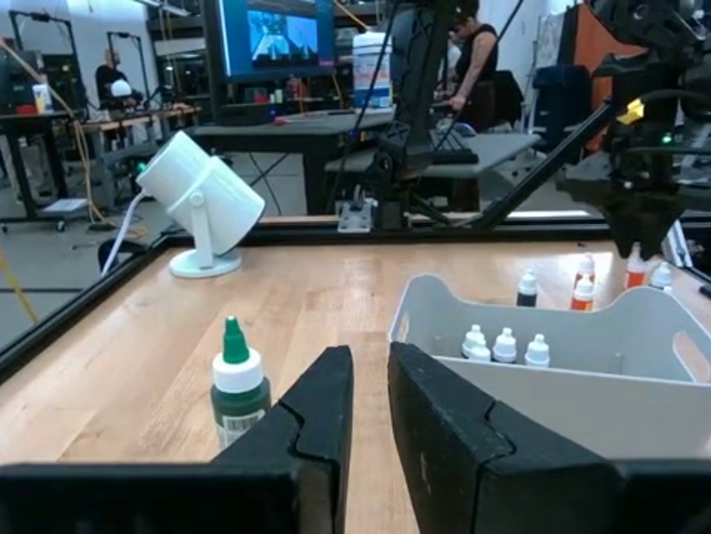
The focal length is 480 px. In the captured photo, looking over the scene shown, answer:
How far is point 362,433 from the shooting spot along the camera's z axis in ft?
1.072

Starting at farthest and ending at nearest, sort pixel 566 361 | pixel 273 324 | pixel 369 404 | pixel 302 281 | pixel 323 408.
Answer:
pixel 302 281 → pixel 273 324 → pixel 566 361 → pixel 369 404 → pixel 323 408

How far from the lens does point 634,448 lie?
286 millimetres

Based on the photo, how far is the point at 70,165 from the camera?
10.827 feet

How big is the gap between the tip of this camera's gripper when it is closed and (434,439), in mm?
37

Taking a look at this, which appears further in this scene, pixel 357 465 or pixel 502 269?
pixel 502 269

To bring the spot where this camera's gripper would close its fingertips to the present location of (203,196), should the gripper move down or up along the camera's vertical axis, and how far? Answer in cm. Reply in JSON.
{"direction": "up", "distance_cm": 10.3}

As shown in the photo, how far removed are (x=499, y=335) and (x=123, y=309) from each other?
0.382m

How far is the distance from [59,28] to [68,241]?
141.4 centimetres

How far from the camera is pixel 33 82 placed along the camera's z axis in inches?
112.21

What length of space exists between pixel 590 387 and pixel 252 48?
110.8 centimetres

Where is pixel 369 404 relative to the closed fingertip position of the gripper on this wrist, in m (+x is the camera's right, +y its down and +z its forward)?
(0.008, 0.082, 0.248)

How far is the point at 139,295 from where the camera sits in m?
0.528

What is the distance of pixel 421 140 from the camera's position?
653 millimetres

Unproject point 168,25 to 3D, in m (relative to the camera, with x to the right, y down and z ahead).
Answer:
(-1.372, -1.760, 3.408)

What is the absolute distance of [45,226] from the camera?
3186 millimetres

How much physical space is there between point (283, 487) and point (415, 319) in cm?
35.6

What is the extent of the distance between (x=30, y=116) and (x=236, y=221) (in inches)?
117.91

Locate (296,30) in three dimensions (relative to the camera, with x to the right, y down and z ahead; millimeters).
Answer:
(-159, -635, 1282)

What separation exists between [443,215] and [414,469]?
25.56 inches

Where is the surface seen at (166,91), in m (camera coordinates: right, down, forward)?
(-1.404, -1.303, 3.464)

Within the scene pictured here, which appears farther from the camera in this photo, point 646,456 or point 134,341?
point 134,341

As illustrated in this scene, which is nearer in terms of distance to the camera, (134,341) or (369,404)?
(369,404)

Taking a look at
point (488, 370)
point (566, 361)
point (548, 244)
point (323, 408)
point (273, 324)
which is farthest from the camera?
point (548, 244)

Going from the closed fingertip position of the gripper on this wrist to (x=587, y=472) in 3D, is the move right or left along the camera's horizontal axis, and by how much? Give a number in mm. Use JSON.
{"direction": "right", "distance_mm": 17}

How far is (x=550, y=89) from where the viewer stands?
120.88 inches

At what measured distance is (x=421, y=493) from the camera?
83mm
